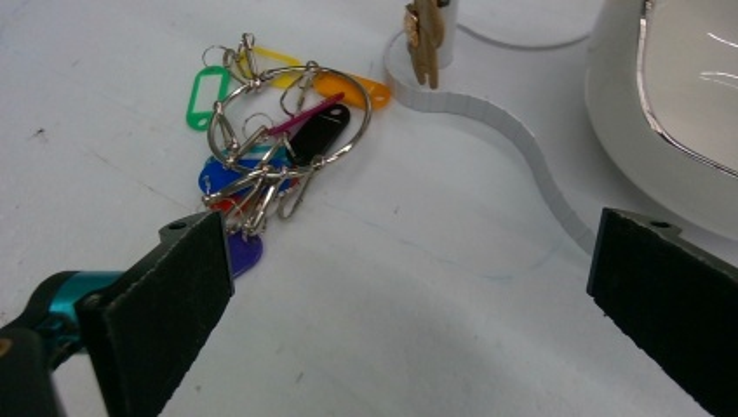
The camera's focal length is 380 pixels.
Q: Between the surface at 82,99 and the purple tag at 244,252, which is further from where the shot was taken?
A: the surface at 82,99
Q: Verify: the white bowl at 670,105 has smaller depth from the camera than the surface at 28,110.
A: yes
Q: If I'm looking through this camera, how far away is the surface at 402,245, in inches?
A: roughly 7.2 inches
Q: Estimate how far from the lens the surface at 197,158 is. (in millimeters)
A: roughly 214 millimeters
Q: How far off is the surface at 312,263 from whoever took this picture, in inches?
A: roughly 7.2 inches
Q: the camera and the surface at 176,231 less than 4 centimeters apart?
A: no
